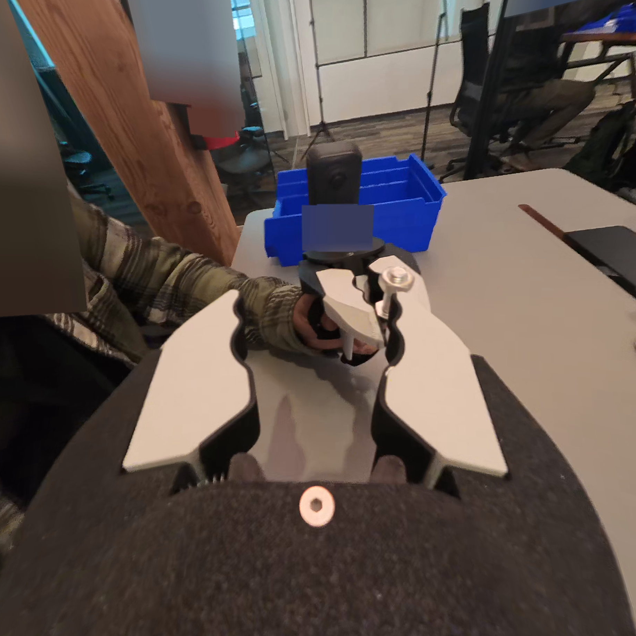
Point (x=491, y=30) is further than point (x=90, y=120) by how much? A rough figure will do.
2.9 m.
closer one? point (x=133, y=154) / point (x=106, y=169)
Point (x=133, y=154).
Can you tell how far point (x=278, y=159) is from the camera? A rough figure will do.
3.5 m.
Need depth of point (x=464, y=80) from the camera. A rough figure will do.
2.0 m.
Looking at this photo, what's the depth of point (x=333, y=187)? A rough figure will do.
0.2 m.
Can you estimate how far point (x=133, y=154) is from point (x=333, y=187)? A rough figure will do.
0.6 m.
